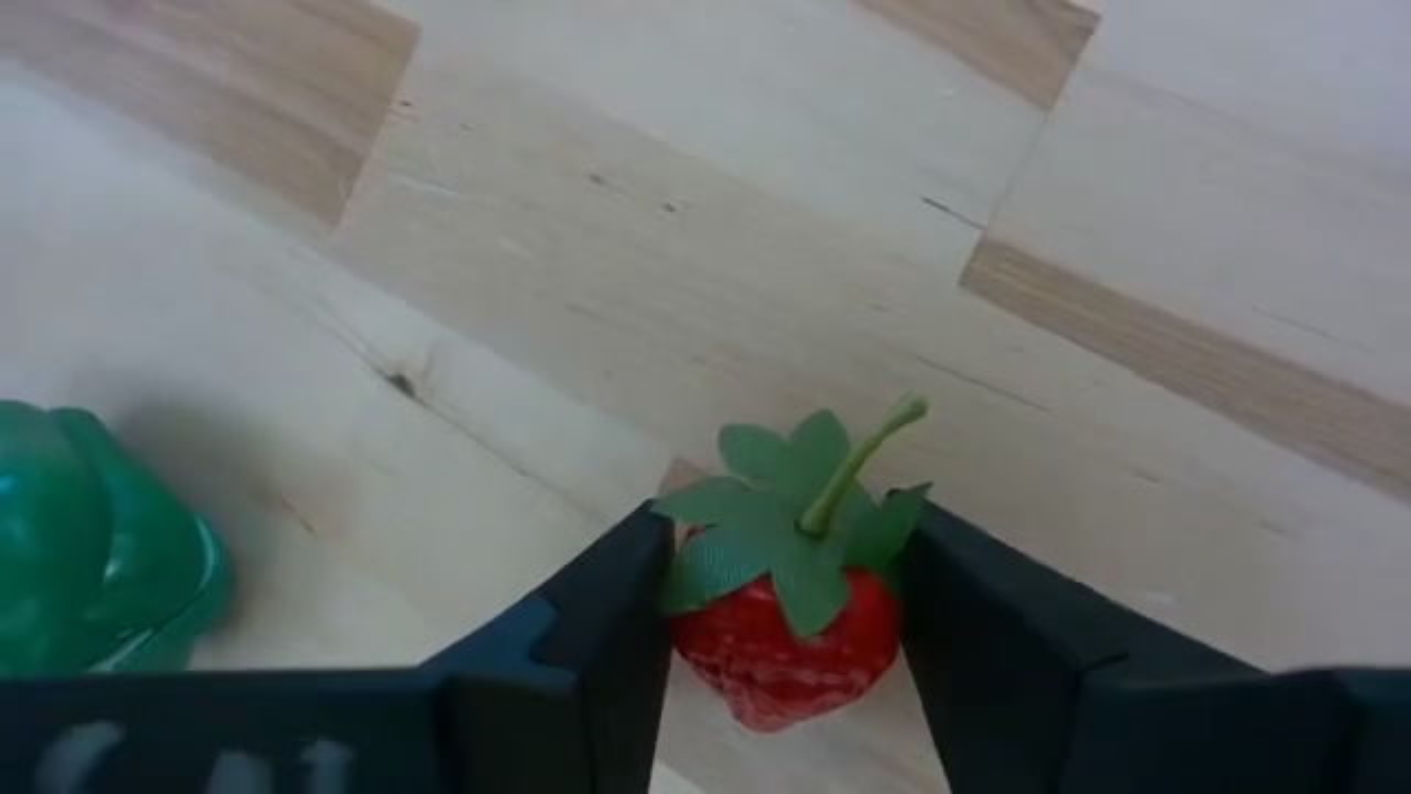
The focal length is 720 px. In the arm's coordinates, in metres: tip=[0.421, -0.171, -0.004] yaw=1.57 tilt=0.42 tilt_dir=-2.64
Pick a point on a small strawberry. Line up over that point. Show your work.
Small strawberry: at (781, 605)
Spot straight below the gripper: (778, 529)
Offset right in the image ≈ 0.003 m
Offset up in the image ≈ -0.006 m
Image right, in the arm's axes = (cos(yaw), sin(yaw)) = (cos(1.57), sin(1.57)) = (0.001, 1.000)
Image up, in the arm's axes = (-sin(yaw), cos(yaw)) = (-1.000, 0.001)
Move = offset right × image right + offset up × image up = 0.003 × (0.001, 1.000) + (-0.006) × (-1.000, 0.001) = (0.006, 0.003) m
Target = tip + move = (0.421, -0.171) + (0.006, 0.003) = (0.427, -0.168) m
Distance to move = √(0.006² + 0.003²) = 0.007 m
Lined up to begin with (within 0.02 m)? 0.007 < 0.02, so yes
